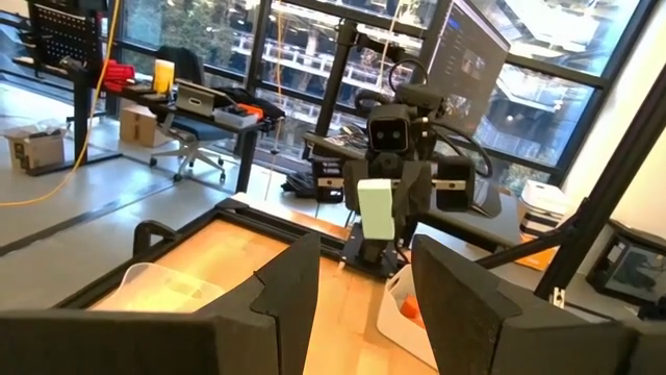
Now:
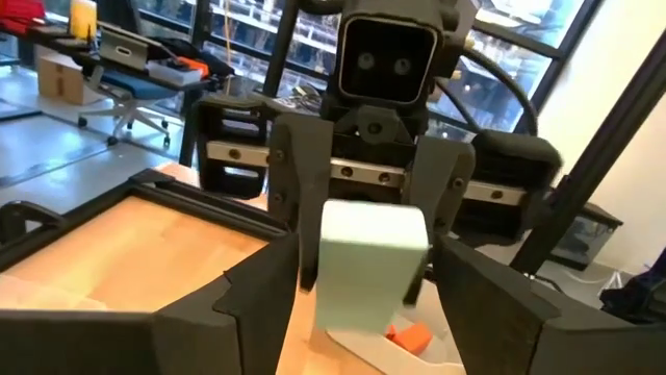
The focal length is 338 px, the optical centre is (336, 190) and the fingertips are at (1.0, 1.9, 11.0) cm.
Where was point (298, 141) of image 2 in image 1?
[355, 172]
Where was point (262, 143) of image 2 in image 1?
[341, 176]
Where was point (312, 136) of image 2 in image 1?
[360, 169]
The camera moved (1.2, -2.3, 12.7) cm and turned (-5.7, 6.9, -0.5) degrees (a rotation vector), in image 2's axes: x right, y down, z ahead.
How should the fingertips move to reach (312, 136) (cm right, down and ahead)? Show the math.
Same point in image 1: (360, 169)
Lens distortion: small
Corrected for the turn = (360, 169) rotated by (5.7, -6.9, 0.5) degrees = (320, 135)
Disparity in x = 320 − 312 = 8 px, too small to triangulate
Estimated depth ≈ 16.4 cm
Right of the camera = (x − centre x) × depth ÷ focal length = (312 − 336) × 16.4 ÷ 338 = -1.2 cm
Down from the camera = (y − centre y) × depth ÷ focal length = (136 − 190) × 16.4 ÷ 338 = -2.6 cm
From the fingertips = (right, down, depth) − fingertips = (-1.2, -2.6, 16.4) − (1.0, 1.9, 11.0) = (-2.2, -4.5, 5.4) cm
Between the fingers? no
